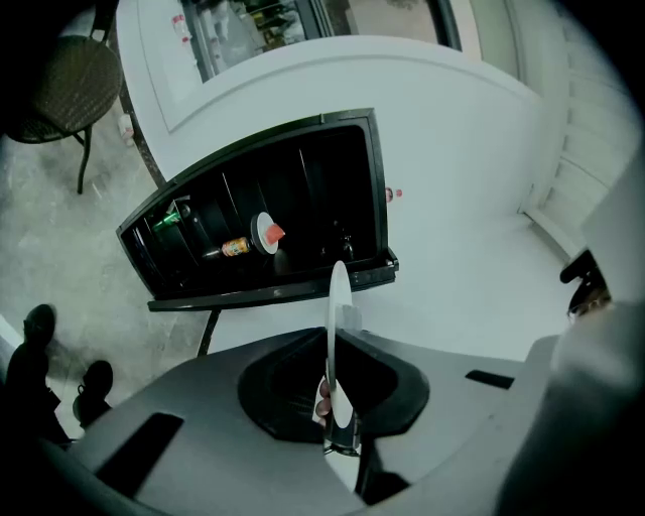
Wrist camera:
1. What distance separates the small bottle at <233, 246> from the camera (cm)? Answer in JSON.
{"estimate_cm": 52.5}
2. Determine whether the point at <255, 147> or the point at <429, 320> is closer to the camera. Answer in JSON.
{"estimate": "point at <255, 147>"}
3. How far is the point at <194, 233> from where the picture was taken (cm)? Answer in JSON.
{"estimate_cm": 57.6}
